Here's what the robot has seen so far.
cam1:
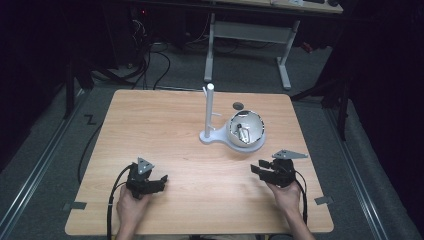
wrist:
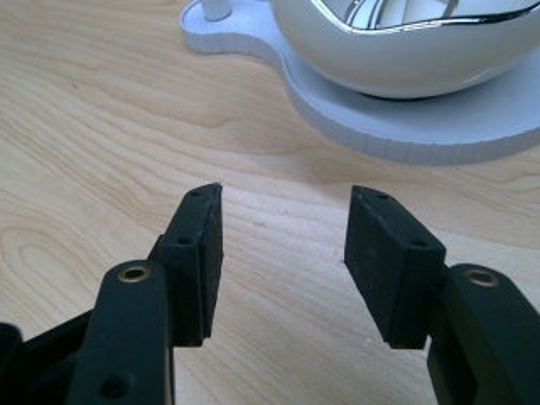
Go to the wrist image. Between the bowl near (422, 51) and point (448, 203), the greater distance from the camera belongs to point (448, 203).
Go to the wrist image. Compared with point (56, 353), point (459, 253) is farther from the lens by 9 cm.
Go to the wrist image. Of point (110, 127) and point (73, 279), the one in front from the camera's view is point (73, 279).
